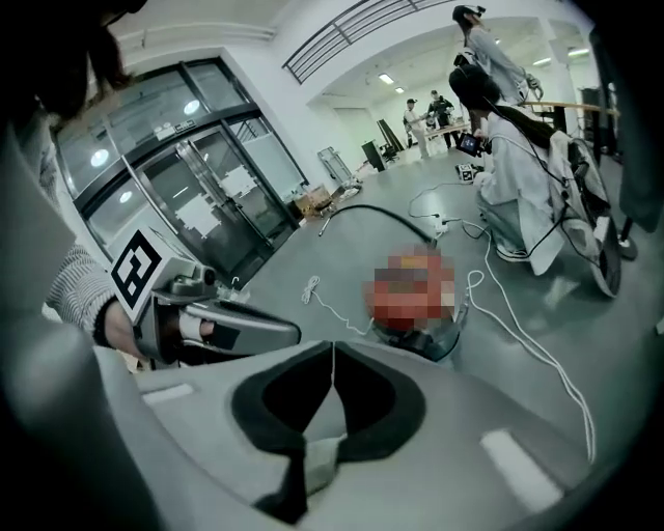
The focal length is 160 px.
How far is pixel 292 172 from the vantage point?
302.7 centimetres

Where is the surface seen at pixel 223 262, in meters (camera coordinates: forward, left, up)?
(2.098, 1.664, 0.016)

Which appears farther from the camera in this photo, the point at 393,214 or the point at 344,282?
the point at 393,214

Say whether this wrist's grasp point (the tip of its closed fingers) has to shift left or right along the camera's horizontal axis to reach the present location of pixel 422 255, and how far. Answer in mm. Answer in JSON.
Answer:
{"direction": "right", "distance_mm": 274}

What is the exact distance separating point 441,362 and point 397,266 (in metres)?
0.474

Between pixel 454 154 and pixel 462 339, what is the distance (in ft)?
11.606

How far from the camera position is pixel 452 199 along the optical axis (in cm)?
122.9

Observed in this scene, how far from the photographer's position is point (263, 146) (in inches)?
98.41

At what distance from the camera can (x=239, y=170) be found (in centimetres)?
218.9

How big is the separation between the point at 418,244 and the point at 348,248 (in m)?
0.670

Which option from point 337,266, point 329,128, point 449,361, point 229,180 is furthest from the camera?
point 329,128

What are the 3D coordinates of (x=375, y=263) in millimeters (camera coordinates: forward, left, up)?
(1168, -319, 0)

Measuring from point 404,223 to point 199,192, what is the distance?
2742 mm

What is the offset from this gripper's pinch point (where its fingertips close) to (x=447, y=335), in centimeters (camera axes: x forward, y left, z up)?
(21.8, -29.7, -12.9)

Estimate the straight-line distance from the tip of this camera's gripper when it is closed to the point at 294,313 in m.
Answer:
1.192

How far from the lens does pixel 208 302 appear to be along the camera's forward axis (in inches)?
4.79

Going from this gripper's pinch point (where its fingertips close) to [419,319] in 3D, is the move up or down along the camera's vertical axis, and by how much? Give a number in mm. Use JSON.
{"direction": "down", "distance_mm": 72}

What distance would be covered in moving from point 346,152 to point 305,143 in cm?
139.8

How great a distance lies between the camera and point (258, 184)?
8.084 ft

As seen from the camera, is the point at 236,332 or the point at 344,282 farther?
the point at 344,282

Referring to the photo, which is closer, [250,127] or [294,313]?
[294,313]

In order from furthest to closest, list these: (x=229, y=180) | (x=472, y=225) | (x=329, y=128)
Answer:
(x=329, y=128), (x=229, y=180), (x=472, y=225)

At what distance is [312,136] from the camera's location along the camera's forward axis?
299.8 centimetres

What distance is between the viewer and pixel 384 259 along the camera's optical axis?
1.146 m

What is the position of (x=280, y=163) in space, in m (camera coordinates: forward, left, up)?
(2.812, 1.080, 2.073)

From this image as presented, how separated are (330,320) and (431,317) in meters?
0.741

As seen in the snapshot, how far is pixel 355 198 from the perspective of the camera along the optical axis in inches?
107.10
